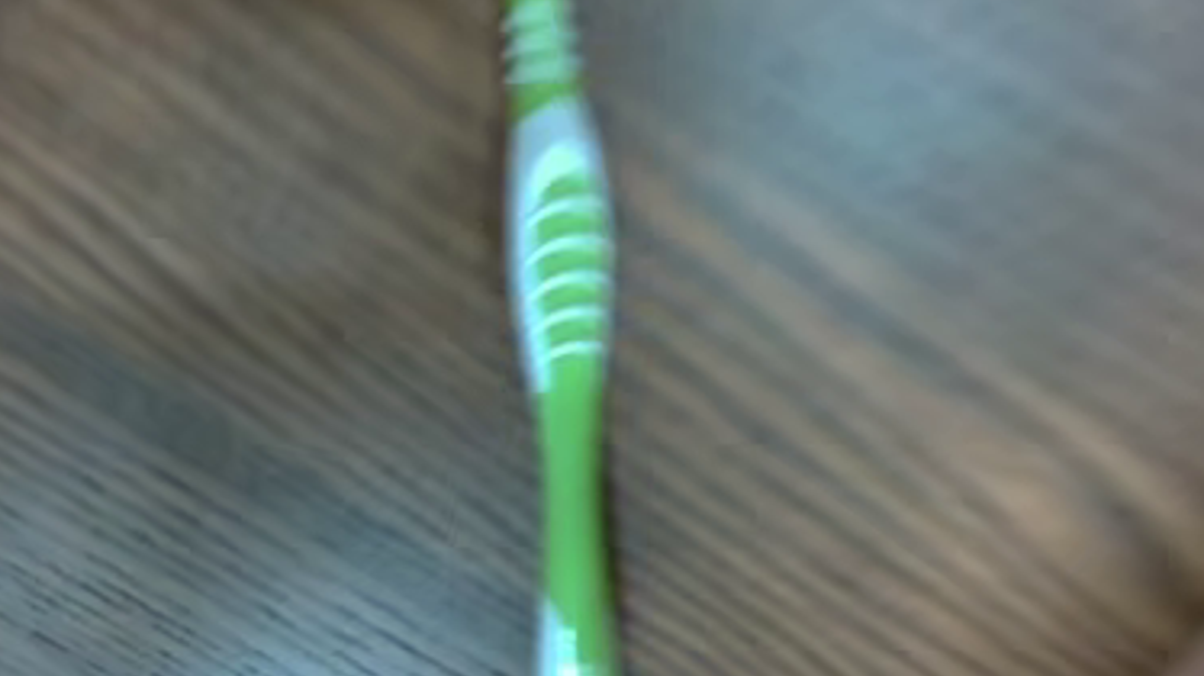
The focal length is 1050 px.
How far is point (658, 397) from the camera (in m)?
0.157
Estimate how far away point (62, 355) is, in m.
0.154
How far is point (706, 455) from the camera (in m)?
0.160
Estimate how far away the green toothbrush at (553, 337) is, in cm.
14.5
